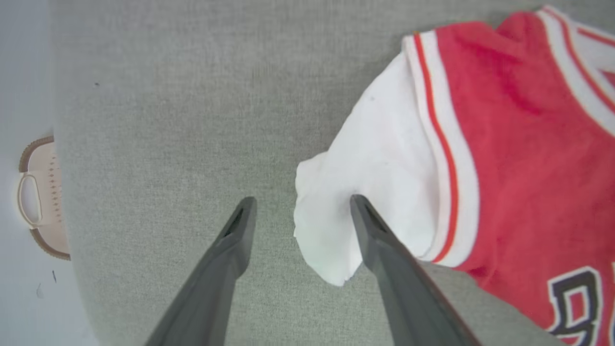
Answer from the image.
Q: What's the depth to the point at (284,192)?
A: Approximately 169 millimetres.
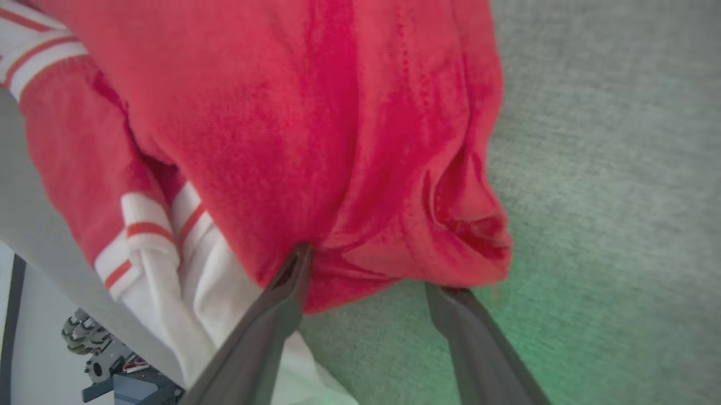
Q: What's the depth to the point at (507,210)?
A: Approximately 90 millimetres.
